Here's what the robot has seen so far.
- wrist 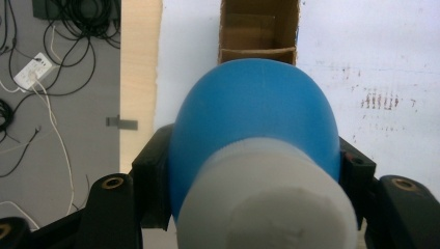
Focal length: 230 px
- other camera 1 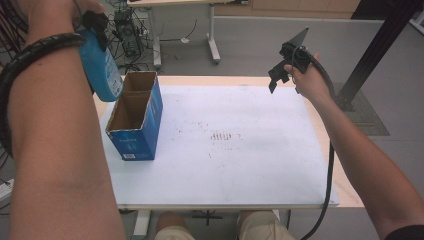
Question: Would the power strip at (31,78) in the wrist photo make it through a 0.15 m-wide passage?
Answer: yes

